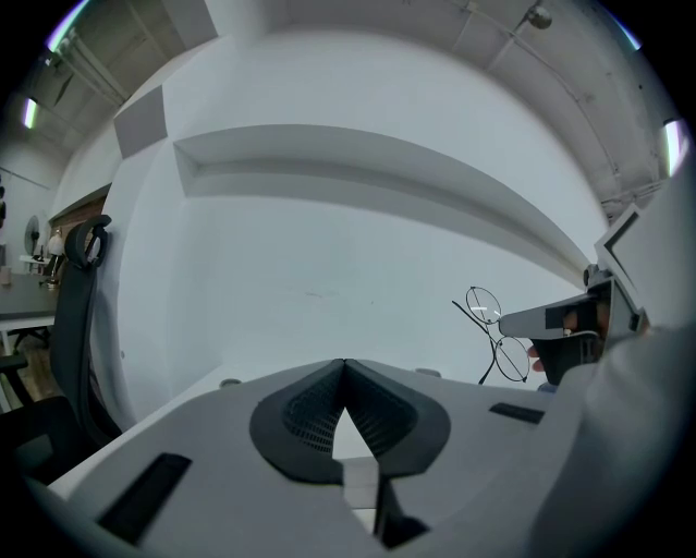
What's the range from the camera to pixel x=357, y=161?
454 mm
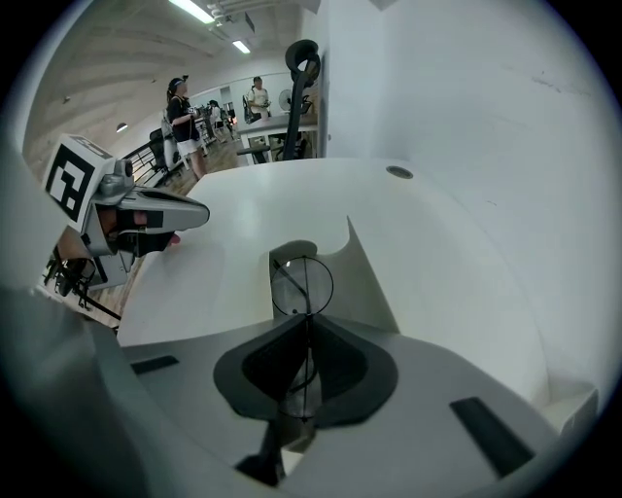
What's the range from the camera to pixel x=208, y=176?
322 mm
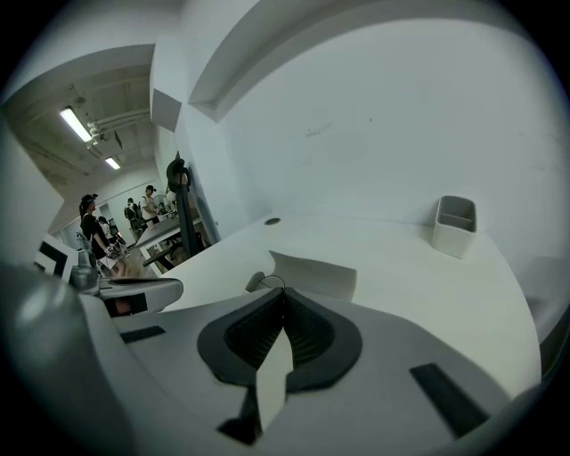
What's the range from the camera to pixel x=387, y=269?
209 mm
